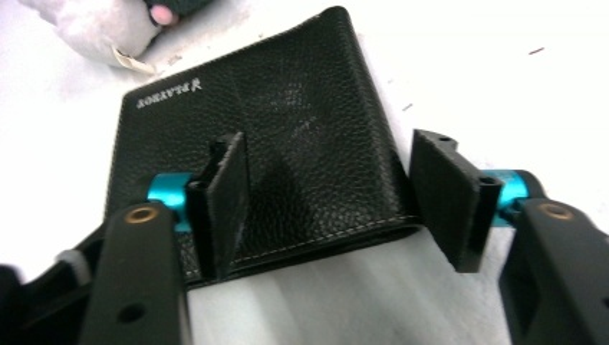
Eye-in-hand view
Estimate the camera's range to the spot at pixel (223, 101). 13.3 cm
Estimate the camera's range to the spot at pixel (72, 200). 14.5 cm
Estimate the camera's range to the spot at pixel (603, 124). 9.8 cm
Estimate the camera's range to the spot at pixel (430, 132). 8.9 cm
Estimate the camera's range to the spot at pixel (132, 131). 14.0 cm
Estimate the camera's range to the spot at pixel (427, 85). 12.1 cm
